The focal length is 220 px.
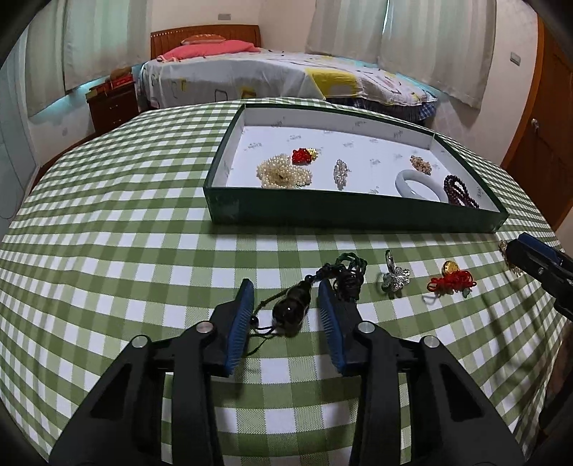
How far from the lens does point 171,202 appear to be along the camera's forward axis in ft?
0.582

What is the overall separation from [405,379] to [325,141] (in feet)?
0.910

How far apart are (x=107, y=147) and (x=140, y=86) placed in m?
2.061

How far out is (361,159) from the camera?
25.4cm

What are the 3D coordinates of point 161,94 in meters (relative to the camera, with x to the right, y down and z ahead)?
(-0.873, -0.952, 1.139)

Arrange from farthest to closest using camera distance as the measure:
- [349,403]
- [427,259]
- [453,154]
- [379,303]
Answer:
[453,154]
[427,259]
[379,303]
[349,403]

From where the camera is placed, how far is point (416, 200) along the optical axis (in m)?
0.148

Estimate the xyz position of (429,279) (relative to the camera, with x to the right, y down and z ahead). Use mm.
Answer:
(111, 37, 144)

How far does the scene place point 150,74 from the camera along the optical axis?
46.95 inches

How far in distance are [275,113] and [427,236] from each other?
0.254 meters

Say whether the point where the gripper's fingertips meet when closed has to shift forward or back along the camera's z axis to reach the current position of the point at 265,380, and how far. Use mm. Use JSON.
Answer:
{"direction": "back", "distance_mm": 35}

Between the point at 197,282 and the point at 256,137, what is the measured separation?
208mm

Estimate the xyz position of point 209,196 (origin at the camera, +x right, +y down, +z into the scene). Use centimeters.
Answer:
(-5.2, -2.4, 14.0)

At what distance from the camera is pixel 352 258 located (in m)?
0.150

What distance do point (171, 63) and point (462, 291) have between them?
1.762 metres

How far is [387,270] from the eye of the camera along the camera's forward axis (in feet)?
0.485

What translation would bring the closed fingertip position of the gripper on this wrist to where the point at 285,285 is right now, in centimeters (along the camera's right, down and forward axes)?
(-0.1, -0.1, 0.4)

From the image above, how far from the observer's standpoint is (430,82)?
3.558 feet

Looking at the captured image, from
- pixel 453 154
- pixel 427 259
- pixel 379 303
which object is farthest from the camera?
pixel 453 154

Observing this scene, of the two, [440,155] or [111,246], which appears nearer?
[111,246]

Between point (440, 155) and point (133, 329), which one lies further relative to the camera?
point (440, 155)

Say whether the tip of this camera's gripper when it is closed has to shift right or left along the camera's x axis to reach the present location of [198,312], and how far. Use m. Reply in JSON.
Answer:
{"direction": "left", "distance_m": 0.052}

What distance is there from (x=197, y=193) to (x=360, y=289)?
15.8cm

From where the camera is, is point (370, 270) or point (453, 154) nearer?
point (370, 270)

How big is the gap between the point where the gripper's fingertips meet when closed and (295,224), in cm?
5.3

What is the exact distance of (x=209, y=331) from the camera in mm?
70

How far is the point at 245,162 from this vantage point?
22.5 centimetres
